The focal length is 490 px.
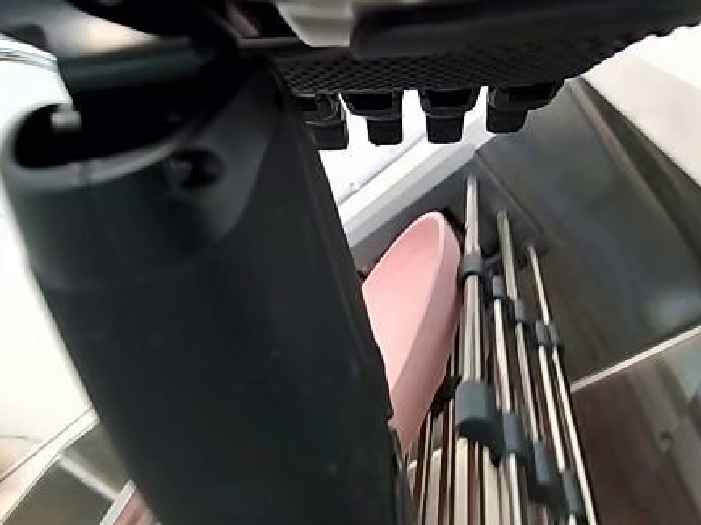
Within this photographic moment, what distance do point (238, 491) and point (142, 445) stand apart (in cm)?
1.3

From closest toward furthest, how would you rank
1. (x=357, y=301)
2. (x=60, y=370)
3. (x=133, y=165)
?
1. (x=133, y=165)
2. (x=357, y=301)
3. (x=60, y=370)

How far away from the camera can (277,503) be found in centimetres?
6.6

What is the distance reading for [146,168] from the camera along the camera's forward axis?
0.05 meters

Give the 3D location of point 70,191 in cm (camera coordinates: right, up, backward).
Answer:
(-2.5, 0.6, -4.6)

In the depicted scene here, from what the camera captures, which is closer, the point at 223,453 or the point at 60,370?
the point at 223,453

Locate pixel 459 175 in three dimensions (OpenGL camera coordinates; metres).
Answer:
(0.073, 0.059, -0.321)

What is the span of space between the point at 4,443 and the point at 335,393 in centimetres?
96.5

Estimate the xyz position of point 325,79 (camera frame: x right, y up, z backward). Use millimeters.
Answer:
(-4, 30, -80)

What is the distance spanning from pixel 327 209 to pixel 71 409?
840 millimetres

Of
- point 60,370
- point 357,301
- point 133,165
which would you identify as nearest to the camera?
point 133,165

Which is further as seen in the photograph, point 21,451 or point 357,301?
point 21,451

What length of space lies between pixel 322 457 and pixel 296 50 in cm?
5.4

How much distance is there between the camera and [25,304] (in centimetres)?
66.7

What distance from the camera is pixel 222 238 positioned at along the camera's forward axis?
0.166 ft

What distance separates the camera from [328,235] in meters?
0.07

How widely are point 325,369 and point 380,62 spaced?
0.151 ft

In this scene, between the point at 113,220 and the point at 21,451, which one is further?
the point at 21,451

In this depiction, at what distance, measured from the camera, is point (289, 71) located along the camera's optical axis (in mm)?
73

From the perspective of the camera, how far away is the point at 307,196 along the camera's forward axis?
0.06m

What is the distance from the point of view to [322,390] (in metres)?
0.06

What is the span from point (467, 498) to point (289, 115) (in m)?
0.12

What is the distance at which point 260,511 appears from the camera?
2.58 inches
